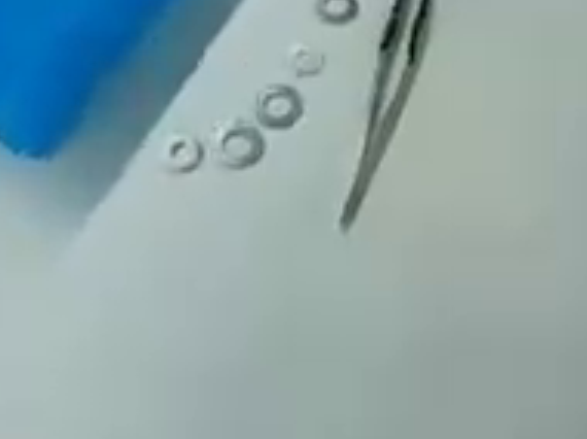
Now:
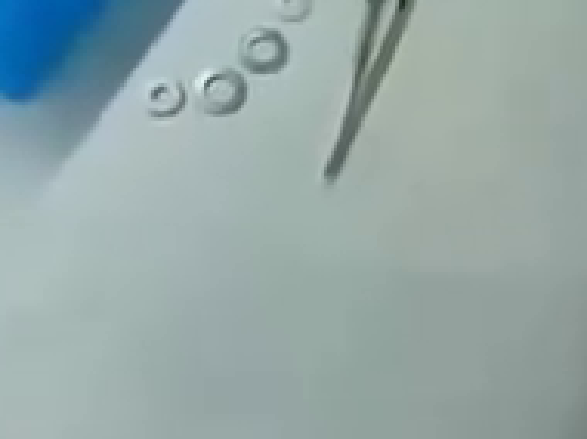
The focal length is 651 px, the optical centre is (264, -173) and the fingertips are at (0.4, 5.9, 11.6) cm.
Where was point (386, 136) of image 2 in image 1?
[397, 181]
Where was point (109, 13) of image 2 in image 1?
[127, 72]
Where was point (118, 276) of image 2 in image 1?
[140, 323]
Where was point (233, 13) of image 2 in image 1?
[248, 70]
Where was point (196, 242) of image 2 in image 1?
[215, 290]
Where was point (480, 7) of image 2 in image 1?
[491, 55]
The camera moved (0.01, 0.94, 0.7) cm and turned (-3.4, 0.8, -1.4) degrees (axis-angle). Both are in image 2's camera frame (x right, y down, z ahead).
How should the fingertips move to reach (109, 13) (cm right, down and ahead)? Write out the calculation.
Same point in image 1: (127, 72)
Lens distortion: too large to triangulate
Estimated depth ≈ 24.9 cm
Right of the camera ≈ -6.2 cm
Down from the camera ≈ 7.5 cm
From the fingertips = (right, down, depth) - fingertips = (-6.2, 7.5, 24.9) - (0.4, 5.9, 11.6) = (-6.6, 1.6, 13.3) cm
Between the fingers? no
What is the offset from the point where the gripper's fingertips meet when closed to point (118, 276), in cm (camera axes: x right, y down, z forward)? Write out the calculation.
Same point in image 1: (140, 323)
Lens distortion: too large to triangulate
Estimated depth ≈ 17.0 cm
Right of the camera ≈ -4.7 cm
Down from the camera ≈ 14.5 cm
From the fingertips = (right, down, depth) - fingertips = (-4.7, 14.5, 17.0) - (0.4, 5.9, 11.6) = (-5.1, 8.6, 5.4) cm
Between the fingers? no
